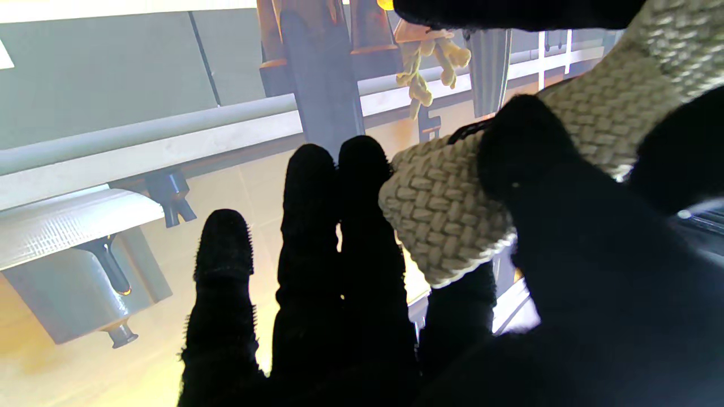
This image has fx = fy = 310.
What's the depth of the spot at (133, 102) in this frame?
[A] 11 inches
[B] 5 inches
A
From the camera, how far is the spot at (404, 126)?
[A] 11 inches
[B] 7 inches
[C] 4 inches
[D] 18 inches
D
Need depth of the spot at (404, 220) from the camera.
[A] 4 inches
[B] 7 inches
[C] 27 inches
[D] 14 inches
A
